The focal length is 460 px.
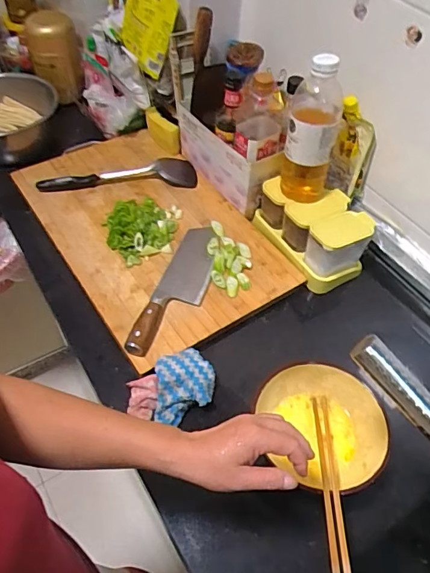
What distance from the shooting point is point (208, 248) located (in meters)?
0.81

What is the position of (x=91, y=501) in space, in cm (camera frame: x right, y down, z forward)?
(-34.7, 60.3, 128.2)

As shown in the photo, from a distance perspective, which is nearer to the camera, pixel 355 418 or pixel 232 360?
pixel 355 418

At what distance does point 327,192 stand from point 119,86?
1.663 ft

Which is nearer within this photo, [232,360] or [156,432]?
[156,432]

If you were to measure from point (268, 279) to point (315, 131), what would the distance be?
25.1cm

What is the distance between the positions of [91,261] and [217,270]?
224 mm

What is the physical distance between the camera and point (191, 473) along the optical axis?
0.43 meters

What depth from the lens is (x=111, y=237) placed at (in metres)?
0.83

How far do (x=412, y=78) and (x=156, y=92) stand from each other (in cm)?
49.1

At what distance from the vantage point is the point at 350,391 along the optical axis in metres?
0.64

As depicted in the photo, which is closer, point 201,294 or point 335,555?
point 335,555

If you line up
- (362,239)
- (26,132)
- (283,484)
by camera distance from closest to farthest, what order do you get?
1. (283,484)
2. (362,239)
3. (26,132)

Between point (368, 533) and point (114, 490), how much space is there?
0.91 m

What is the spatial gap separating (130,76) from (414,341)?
75.3 cm

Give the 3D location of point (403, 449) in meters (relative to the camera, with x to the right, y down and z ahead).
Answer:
(0.271, 0.234, 0.658)

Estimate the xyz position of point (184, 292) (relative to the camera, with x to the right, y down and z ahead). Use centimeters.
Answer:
(-5.0, 0.9, 74.8)

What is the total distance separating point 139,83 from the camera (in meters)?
0.93

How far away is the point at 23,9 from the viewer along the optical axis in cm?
105.9

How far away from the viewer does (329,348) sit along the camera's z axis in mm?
895

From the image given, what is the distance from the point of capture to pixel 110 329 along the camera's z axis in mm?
730

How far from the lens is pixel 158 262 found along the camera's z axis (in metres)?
0.81

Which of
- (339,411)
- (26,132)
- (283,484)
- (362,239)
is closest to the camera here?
(283,484)
